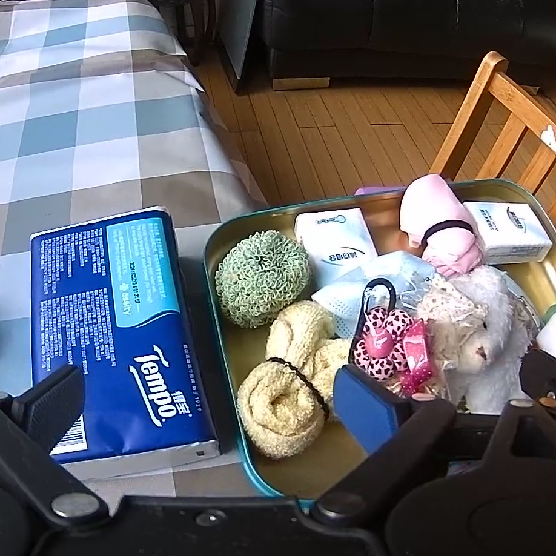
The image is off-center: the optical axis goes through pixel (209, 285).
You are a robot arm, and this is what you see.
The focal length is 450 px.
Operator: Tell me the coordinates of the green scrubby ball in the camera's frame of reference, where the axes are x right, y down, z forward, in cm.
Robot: (3.0, 0.6, 26.7)
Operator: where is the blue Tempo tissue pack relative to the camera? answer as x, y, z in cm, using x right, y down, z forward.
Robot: (-5.3, 2.9, 24.6)
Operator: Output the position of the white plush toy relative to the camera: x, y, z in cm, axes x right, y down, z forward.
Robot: (14.6, 3.4, 20.2)
